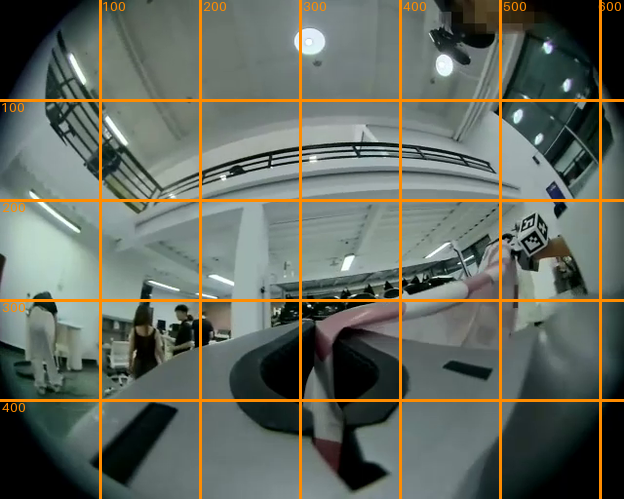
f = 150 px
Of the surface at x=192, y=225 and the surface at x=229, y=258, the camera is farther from the surface at x=229, y=258.
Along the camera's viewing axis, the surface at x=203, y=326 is 8 feet out.
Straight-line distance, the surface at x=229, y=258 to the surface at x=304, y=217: 7 feet.
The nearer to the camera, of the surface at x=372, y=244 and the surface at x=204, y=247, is the surface at x=204, y=247.
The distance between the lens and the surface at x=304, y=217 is 7 feet.
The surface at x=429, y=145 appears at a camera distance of 8 feet.
